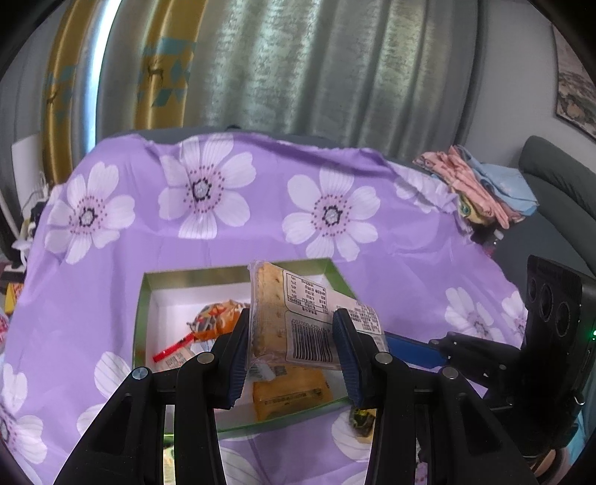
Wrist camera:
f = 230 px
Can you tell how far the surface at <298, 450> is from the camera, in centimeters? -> 18.3 cm
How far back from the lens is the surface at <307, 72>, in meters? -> 0.700 m
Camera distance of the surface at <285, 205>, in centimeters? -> 50.8 cm
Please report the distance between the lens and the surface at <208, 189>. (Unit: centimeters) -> 45.0 cm
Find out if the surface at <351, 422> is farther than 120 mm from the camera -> Yep
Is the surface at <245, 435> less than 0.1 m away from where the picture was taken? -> Nope
